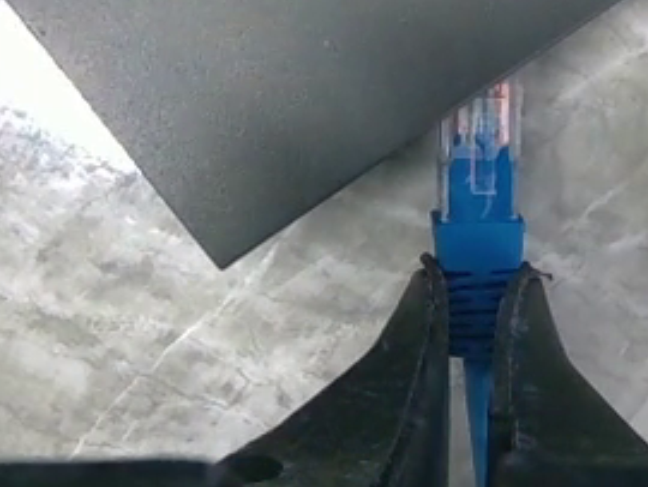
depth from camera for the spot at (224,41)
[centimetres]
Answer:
12.6 centimetres.
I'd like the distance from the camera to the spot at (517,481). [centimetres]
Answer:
3.4 centimetres.
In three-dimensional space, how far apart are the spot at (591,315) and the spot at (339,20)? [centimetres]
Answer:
6.9 centimetres.
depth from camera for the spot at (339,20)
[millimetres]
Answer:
124 millimetres.
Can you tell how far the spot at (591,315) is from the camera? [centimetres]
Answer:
15.8 centimetres.
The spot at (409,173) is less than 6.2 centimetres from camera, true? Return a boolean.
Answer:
False
